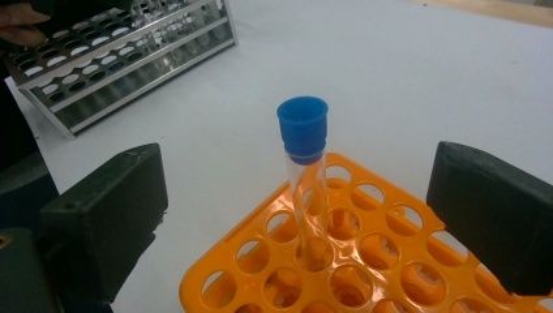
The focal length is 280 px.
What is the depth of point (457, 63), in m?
0.304
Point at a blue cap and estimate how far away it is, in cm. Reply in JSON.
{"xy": [301, 112], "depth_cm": 9.3}
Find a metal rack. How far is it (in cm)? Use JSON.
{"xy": [118, 46], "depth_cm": 29.8}
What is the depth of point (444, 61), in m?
0.308
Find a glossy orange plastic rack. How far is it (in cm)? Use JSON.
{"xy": [402, 270], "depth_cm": 13.1}
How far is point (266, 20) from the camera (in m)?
0.437
